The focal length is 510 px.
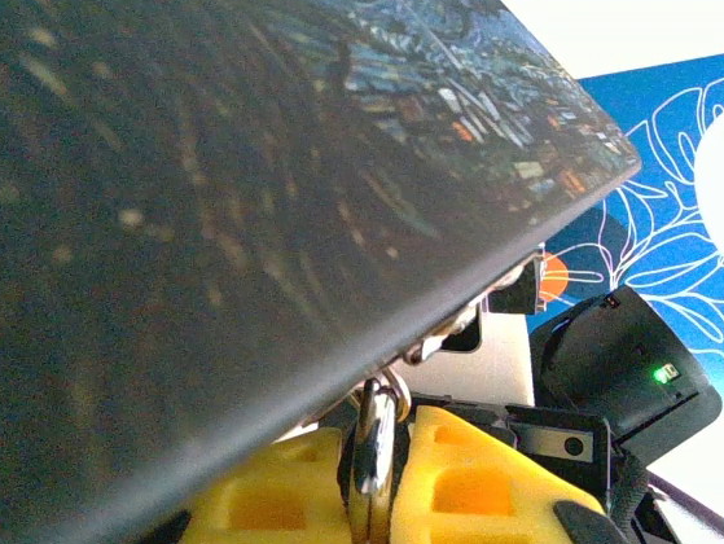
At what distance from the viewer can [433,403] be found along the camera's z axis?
0.182m

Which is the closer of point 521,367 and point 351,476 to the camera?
point 351,476

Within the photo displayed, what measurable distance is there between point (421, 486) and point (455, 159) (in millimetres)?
47

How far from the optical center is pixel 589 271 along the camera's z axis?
0.608 metres

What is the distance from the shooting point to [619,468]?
0.234 m

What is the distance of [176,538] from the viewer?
0.191 ft

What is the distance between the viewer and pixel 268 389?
5.2 cm

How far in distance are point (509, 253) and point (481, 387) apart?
0.412ft

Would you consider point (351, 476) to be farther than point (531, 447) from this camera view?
No

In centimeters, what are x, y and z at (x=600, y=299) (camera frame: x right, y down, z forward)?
(11.6, 1.4, 24.7)

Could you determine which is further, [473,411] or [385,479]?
[473,411]

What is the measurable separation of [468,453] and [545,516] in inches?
0.68

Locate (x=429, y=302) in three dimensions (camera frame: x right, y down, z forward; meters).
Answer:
(0.008, 0.004, 0.065)

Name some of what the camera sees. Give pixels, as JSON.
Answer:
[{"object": "tin", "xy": [271, 143]}]

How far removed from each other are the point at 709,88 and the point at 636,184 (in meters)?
0.133

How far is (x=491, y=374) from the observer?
0.185 metres

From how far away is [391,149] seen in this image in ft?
0.230

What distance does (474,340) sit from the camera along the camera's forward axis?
0.171 meters
